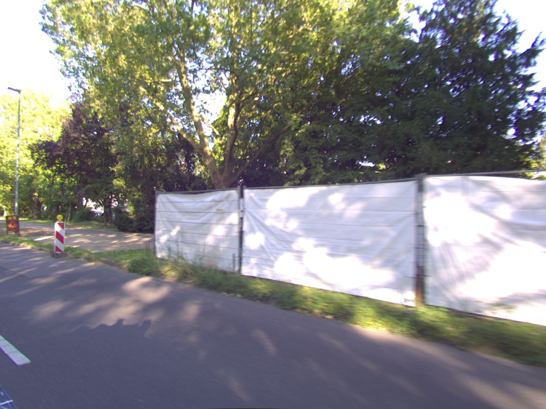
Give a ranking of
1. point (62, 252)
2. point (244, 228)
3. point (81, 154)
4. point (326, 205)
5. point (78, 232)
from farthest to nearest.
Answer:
point (81, 154)
point (78, 232)
point (62, 252)
point (244, 228)
point (326, 205)

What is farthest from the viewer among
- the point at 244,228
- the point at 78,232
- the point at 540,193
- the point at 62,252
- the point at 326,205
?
the point at 78,232

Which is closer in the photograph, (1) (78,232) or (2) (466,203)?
(2) (466,203)

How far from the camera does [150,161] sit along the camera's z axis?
993 inches

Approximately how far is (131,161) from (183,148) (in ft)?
26.3

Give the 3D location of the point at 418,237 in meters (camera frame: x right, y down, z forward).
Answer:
(2.06, 0.45, 5.00)

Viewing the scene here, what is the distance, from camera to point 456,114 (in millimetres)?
13812

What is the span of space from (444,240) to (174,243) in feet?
20.7

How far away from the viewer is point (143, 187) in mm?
23819

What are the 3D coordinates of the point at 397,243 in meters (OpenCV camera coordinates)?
(1.81, 0.56, 5.15)

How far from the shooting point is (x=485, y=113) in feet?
44.2

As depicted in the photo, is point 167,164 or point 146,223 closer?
point 146,223

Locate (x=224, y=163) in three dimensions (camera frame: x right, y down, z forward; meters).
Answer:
(-3.34, -2.71, 22.91)

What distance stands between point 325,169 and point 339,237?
13.7m

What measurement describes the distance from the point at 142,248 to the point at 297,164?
10627 millimetres

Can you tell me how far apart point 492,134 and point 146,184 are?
19762mm

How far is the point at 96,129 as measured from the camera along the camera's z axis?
33.4 metres

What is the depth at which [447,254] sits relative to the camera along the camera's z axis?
15.5 feet

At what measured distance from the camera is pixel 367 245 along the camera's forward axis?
5425 mm

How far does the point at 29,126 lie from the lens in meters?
44.8

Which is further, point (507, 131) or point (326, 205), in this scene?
point (507, 131)

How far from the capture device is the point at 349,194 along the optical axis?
568 cm

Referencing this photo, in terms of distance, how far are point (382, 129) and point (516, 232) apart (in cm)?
1184
